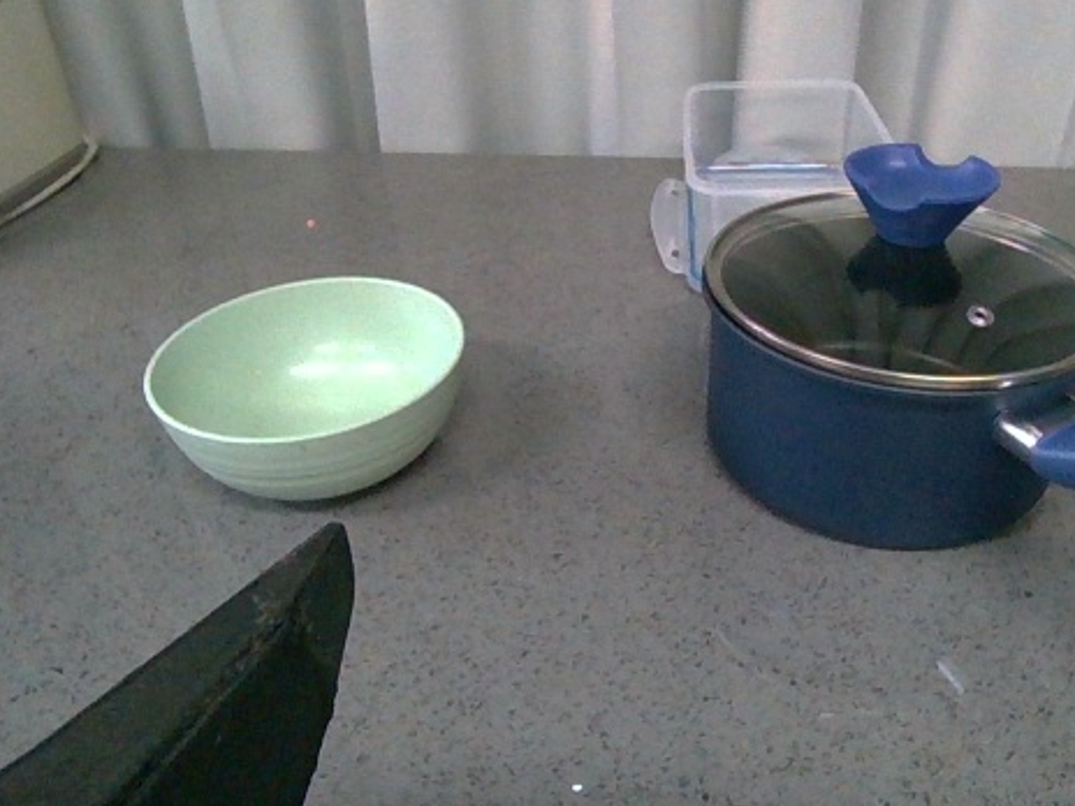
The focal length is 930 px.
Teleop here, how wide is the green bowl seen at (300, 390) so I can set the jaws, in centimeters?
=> Around 12.5 centimeters
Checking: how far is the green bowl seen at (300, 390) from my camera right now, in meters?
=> Around 0.449 meters
